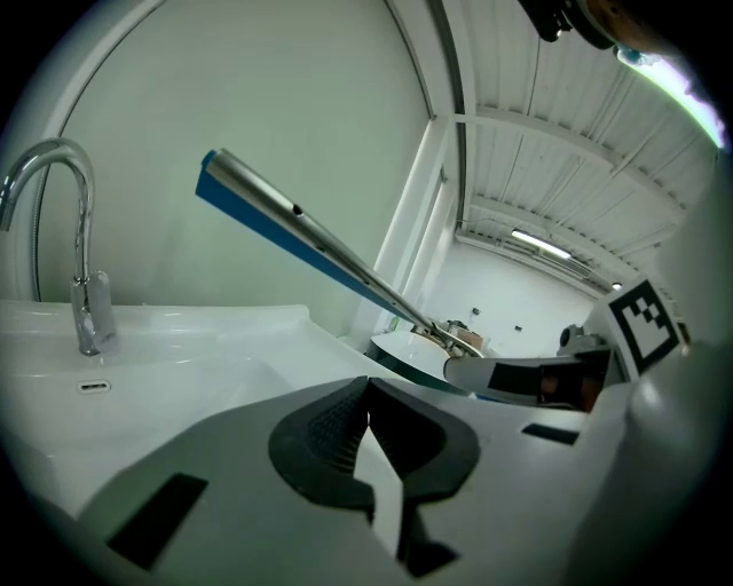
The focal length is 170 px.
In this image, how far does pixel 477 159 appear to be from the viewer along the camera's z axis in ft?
5.74

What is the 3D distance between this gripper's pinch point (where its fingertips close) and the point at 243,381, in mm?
311

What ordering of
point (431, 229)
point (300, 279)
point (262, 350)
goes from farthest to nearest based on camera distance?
point (431, 229) > point (300, 279) > point (262, 350)

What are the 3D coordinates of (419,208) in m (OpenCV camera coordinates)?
(0.408, -0.642, 1.214)

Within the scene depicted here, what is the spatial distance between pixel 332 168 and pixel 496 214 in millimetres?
3153

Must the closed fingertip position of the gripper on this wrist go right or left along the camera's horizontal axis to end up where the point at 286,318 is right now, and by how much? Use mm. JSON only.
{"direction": "left", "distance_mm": 239}

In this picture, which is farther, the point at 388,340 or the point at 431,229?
the point at 431,229

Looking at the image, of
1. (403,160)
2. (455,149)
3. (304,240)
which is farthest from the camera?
(455,149)

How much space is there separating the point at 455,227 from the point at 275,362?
4278mm

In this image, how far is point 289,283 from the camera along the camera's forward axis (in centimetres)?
71.3

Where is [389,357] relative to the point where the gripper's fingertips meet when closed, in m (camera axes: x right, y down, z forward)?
(0.121, 0.301, 0.794)

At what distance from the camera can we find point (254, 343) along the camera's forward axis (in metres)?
0.34

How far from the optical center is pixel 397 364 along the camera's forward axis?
872 millimetres

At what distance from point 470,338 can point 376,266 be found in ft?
7.50

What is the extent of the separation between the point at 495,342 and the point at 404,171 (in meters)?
4.32

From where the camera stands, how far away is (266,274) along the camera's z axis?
1.974 feet

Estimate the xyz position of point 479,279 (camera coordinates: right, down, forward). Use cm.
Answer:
(275.7, -31.7, 378.4)

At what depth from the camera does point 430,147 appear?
1166 mm

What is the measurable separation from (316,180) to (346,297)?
2.408 ft

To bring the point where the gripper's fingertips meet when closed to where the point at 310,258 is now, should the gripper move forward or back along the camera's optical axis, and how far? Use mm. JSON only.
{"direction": "back", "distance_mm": 48}

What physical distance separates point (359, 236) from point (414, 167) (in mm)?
850

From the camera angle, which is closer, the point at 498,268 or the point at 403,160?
the point at 403,160

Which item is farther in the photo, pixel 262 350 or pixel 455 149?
pixel 455 149

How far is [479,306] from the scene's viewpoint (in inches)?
148.58

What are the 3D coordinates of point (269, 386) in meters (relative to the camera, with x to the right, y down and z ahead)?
(-0.182, 0.177, 0.279)

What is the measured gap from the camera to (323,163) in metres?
0.60

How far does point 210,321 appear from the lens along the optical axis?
29.0 cm
